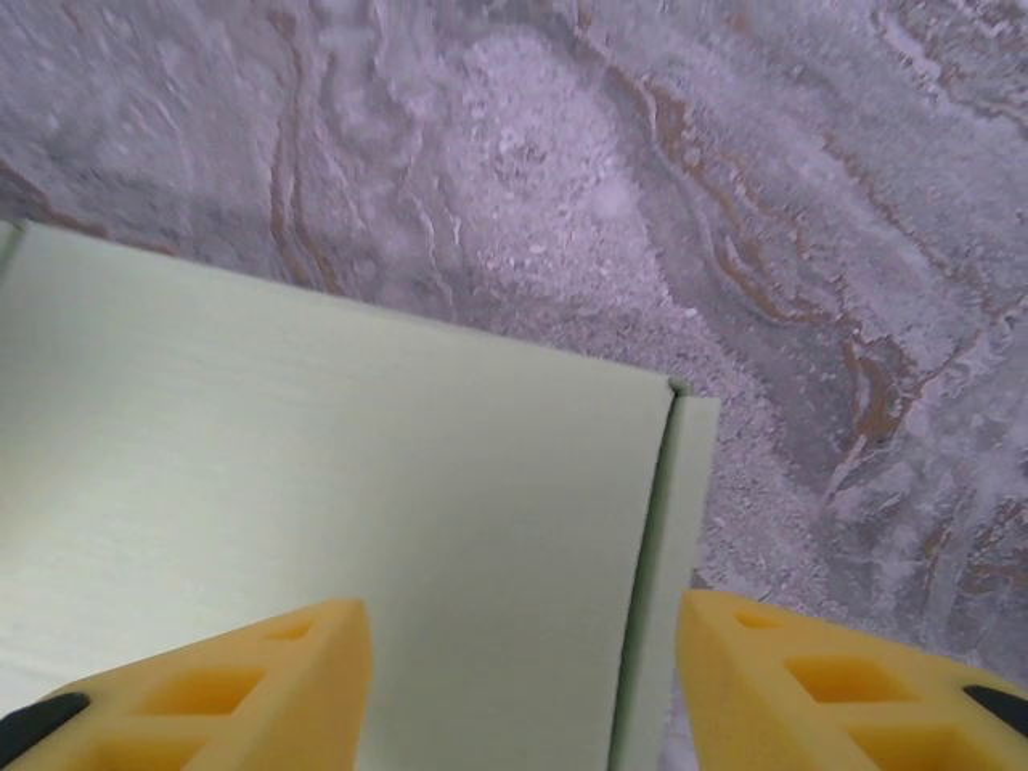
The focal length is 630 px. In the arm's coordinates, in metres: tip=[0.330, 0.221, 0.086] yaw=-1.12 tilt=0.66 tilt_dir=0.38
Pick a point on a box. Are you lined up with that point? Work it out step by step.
Box: at (233, 450)
Going straight down, the gripper lands at: (516, 603)
Error right in the picture ≈ -0.054 m
Error up in the picture ≈ 0.030 m
Picture right, in the arm's axes = (cos(yaw), sin(yaw)) = (cos(-1.12), sin(-1.12)) = (0.436, -0.900)
Picture up, in the arm's axes = (-sin(yaw), cos(yaw)) = (0.900, 0.436)
Move = error right * picture right + error up * picture up = -0.054 * (0.436, -0.900) + 0.030 * (0.900, 0.436) = (0.003, 0.062) m
Target = tip + move = (0.330, 0.221) + (0.003, 0.062) = (0.333, 0.283) m
Distance to move = sqrt(0.003^2 + 0.062^2) = 0.062 m
Lined up (within 0.02 m)? 0.062 >= 0.02, so no
